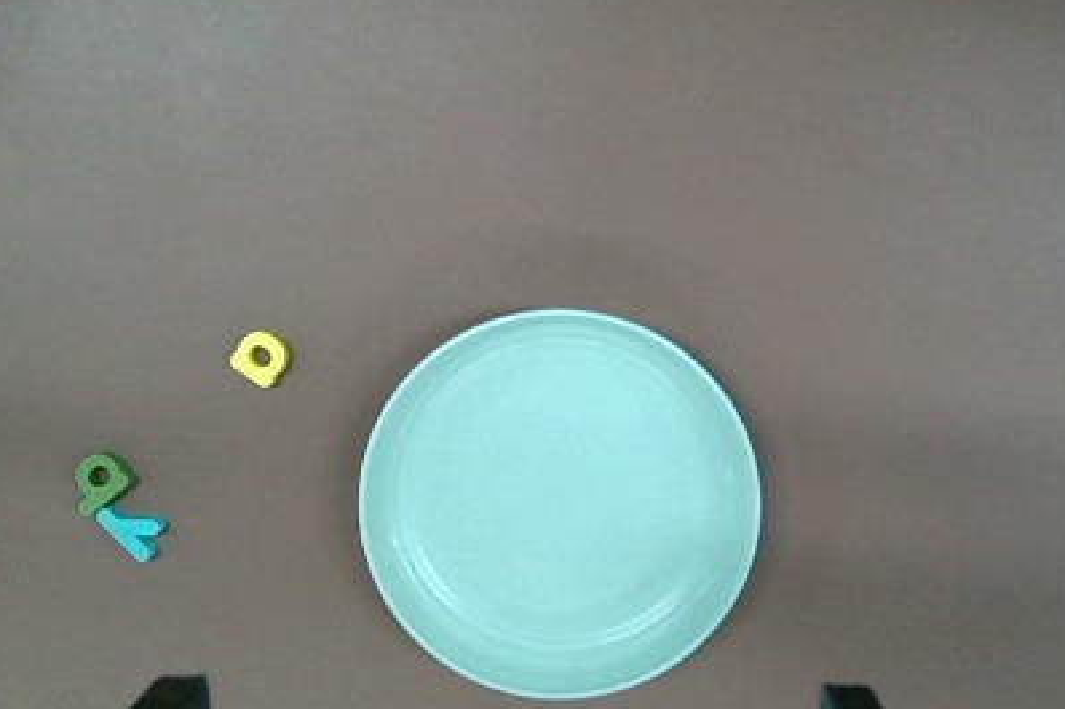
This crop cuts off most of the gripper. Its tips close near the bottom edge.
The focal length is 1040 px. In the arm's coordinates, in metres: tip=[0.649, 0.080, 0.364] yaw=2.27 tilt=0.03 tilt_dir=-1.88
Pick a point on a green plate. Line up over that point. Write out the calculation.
Green plate: at (563, 507)
Going straight down, the gripper lands at: (575, 382)
Offset right in the picture ~ -0.008 m
Offset up in the picture ~ -0.065 m
Picture right, in the arm's axes = (cos(yaw), sin(yaw)) = (cos(2.27), sin(2.27)) = (-0.644, 0.765)
Picture up, in the arm's axes = (-sin(yaw), cos(yaw)) = (-0.765, -0.644)
Move = offset right * picture right + offset up * picture up = -0.008 * (-0.644, 0.765) + (-0.065) * (-0.765, -0.644) = (0.055, 0.036) m
Goal = tip + move = (0.649, 0.080) + (0.055, 0.036) = (0.704, 0.116) m
Length of the move = sqrt(0.055**2 + 0.036**2) = 0.066 m
Lined up before moving (within 0.02 m)? 0.066 >= 0.02, so no
